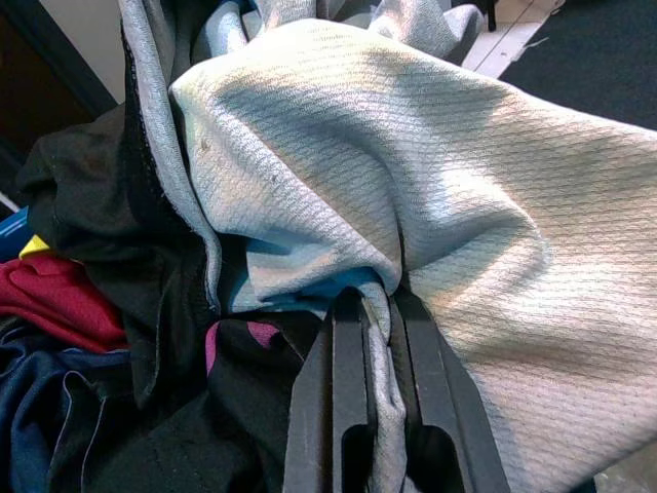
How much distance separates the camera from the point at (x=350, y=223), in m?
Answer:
0.094 m
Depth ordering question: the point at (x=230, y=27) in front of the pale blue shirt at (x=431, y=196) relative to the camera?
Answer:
No
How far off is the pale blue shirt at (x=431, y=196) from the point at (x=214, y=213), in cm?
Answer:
5.0 cm
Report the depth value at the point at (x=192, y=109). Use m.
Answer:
0.091 m
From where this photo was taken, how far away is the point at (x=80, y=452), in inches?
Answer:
5.2 in
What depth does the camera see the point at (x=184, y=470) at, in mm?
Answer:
99 mm
